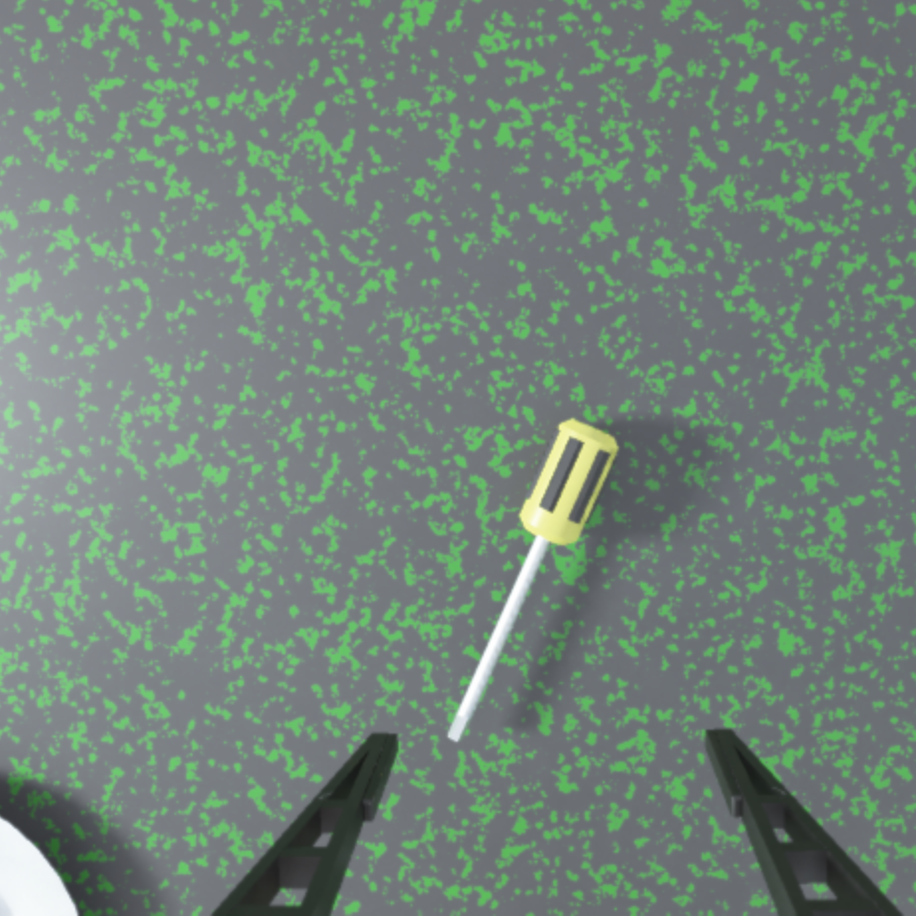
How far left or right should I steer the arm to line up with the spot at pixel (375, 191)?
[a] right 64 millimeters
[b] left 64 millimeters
b
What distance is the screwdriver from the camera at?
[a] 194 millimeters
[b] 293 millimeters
b
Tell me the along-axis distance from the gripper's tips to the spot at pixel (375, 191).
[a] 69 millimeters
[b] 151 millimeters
b
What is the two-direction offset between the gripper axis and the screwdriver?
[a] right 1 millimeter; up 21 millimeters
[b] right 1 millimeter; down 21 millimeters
a
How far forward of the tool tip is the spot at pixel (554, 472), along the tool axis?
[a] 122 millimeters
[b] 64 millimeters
a
